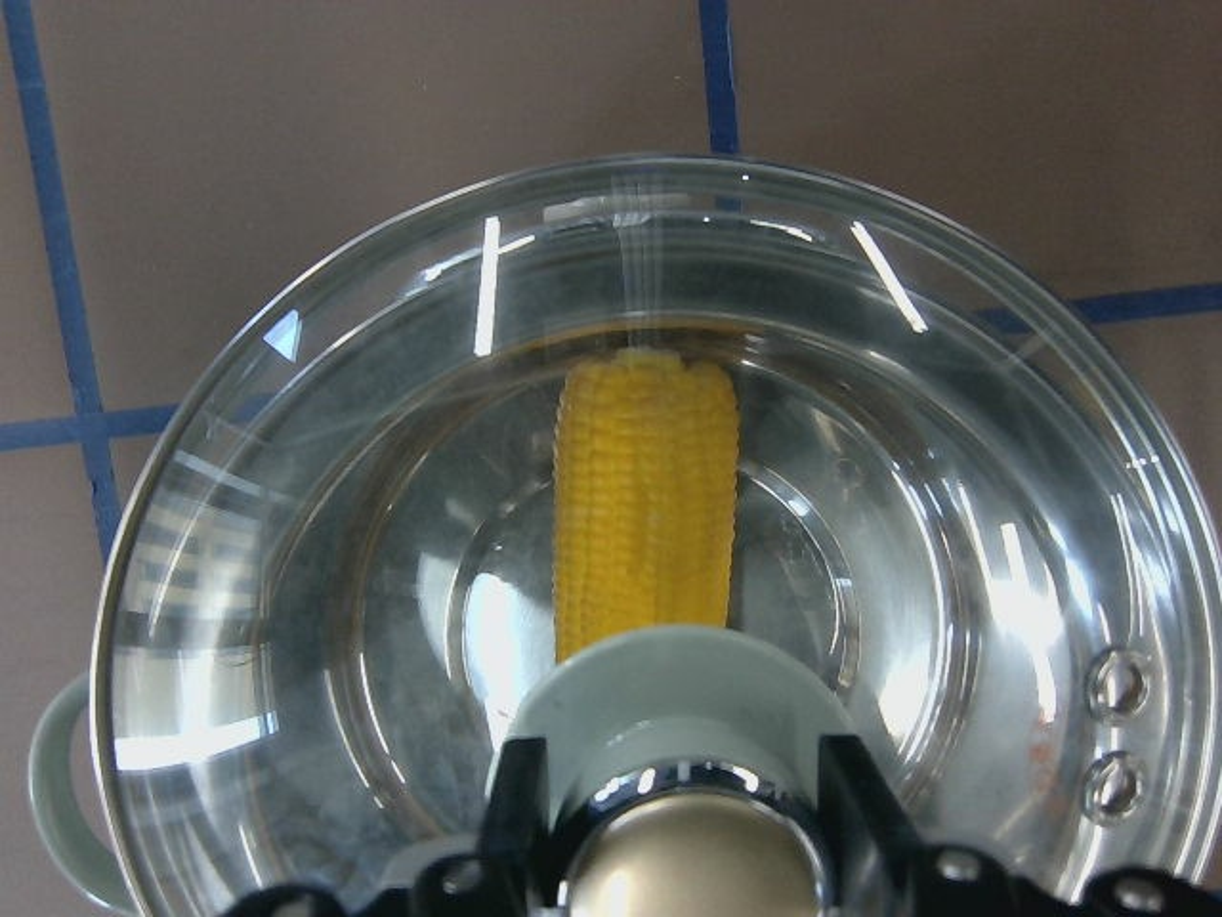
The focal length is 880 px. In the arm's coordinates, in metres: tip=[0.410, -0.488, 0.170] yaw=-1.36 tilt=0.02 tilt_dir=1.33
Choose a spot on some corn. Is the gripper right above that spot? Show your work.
Corn: at (646, 425)
Spot straight below the gripper: (682, 784)
Error right in the picture ~ -0.005 m
Error up in the picture ~ 0.062 m
Picture right, in the arm's axes = (cos(yaw), sin(yaw)) = (cos(-1.36), sin(-1.36)) = (0.209, -0.978)
Picture up, in the arm's axes = (-sin(yaw), cos(yaw)) = (0.978, 0.209)
Move = error right * picture right + error up * picture up = -0.005 * (0.209, -0.978) + 0.062 * (0.978, 0.209) = (0.060, 0.018) m
Target = tip + move = (0.410, -0.488) + (0.060, 0.018) = (0.470, -0.470) m
Distance to move = sqrt(0.060**2 + 0.018**2) = 0.063 m
Lined up (within 0.02 m)? 0.063 >= 0.02, so no
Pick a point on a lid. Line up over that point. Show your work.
Lid: at (974, 543)
Spot straight below the gripper: (682, 784)
Error right in the picture ~ 0.087 m
Error up in the picture ~ 0.026 m
Picture right, in the arm's axes = (cos(yaw), sin(yaw)) = (cos(-1.36), sin(-1.36)) = (0.209, -0.978)
Picture up, in the arm's axes = (-sin(yaw), cos(yaw)) = (0.978, 0.209)
Move = error right * picture right + error up * picture up = 0.087 * (0.209, -0.978) + 0.026 * (0.978, 0.209) = (0.044, -0.080) m
Target = tip + move = (0.410, -0.488) + (0.044, -0.080) = (0.454, -0.568) m
Distance to move = sqrt(0.044**2 + (-0.080)**2) = 0.091 m
Already lined up (within 0.02 m)? 0.091 >= 0.02, so no
